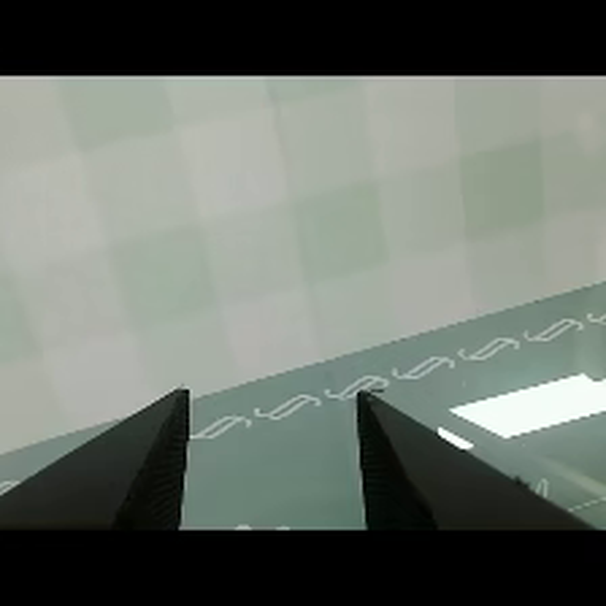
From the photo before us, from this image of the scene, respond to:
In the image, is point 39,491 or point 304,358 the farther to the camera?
point 304,358

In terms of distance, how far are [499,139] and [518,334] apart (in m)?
0.096

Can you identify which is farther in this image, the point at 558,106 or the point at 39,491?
the point at 558,106

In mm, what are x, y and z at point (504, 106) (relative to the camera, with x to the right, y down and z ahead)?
(97, -91, 285)

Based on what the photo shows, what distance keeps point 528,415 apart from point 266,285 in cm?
16.0

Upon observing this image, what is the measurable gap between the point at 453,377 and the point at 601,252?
94mm

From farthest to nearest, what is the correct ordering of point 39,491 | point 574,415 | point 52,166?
point 574,415, point 52,166, point 39,491

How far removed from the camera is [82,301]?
0.274 m

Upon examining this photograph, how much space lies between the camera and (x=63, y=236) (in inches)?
10.40

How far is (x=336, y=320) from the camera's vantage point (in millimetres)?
301

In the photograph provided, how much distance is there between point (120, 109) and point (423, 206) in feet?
0.446

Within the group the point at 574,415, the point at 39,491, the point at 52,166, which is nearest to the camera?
the point at 39,491

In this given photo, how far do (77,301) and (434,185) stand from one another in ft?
0.536

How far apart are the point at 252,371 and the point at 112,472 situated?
22.0 cm

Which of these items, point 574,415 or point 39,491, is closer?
point 39,491

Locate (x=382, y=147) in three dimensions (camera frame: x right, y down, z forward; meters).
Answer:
(0.043, -0.072, 0.280)

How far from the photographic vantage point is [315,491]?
1.076ft

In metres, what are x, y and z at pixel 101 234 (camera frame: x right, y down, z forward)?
(-0.074, -0.033, 0.267)

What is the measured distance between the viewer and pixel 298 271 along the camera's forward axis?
0.290 metres

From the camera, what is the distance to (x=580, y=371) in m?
0.337

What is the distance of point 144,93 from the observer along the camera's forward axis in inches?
9.98

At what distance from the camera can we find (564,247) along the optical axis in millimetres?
313

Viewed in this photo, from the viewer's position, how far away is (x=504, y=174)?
0.295 m
